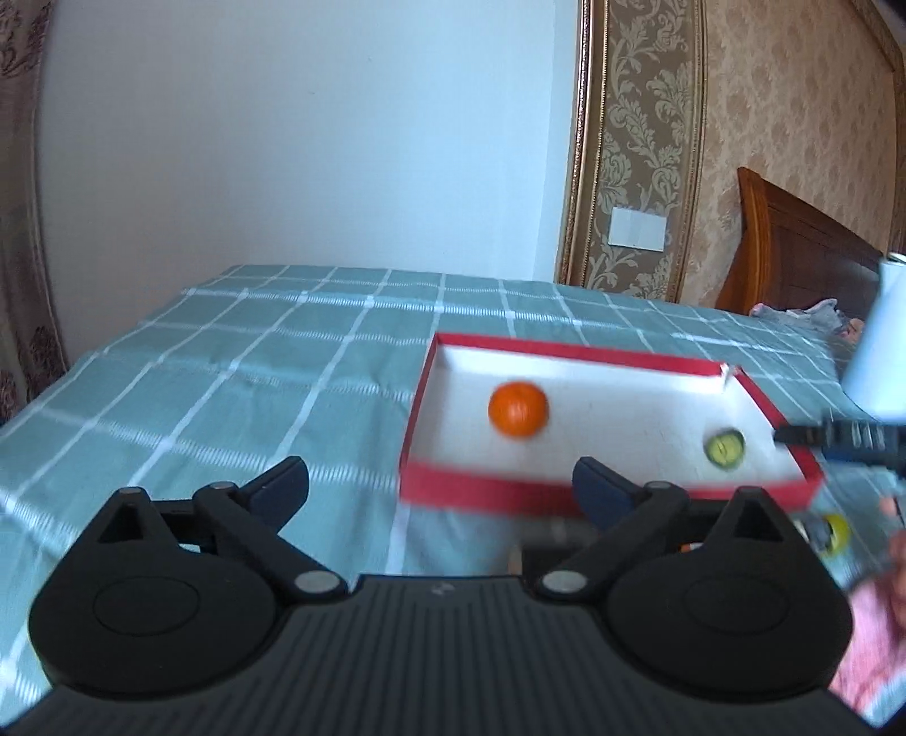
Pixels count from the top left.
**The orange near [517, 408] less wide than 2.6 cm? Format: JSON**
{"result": false}

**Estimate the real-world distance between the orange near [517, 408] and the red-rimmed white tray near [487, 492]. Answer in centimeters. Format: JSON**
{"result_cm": 8}

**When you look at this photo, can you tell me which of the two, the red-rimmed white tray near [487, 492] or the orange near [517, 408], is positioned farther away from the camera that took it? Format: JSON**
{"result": "orange"}

